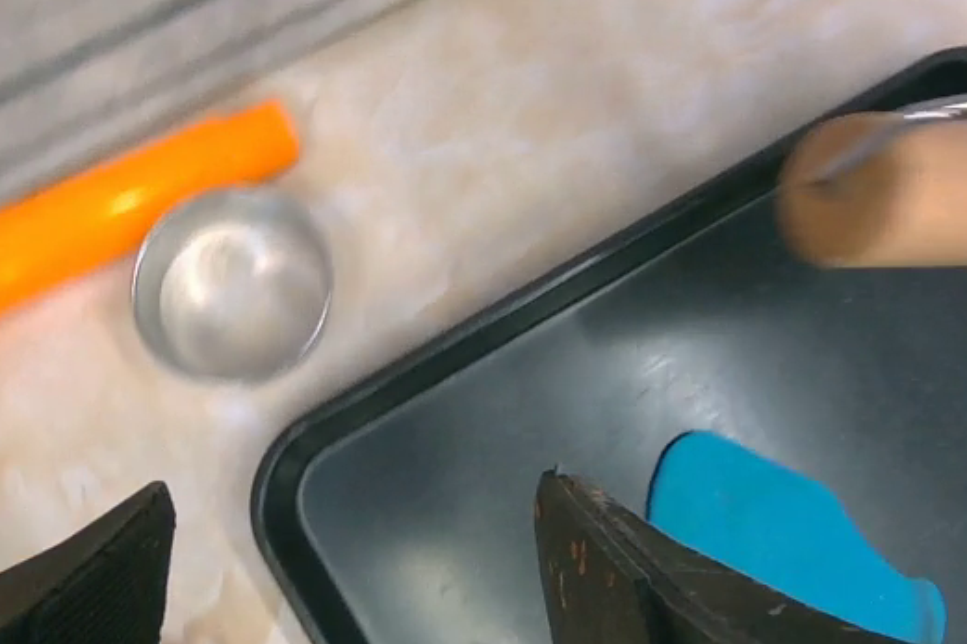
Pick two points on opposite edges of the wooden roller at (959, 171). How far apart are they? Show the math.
Real size ≈ 3.7 cm
Opposite edges: (959, 119), (959, 264)
Size in pixels = 264 − 119 = 145 px
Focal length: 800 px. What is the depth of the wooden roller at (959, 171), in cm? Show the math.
Depth = focal length × real size ÷ size in pixels = 800 × 3.7 ÷ 145 = 20.4 cm
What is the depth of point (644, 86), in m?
0.32
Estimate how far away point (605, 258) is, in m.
0.30
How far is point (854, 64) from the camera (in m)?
0.32
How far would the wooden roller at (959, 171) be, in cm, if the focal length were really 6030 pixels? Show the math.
Depth = focal length × real size ÷ size in pixels = 6030 × 3.7 ÷ 145 = 153.9 cm
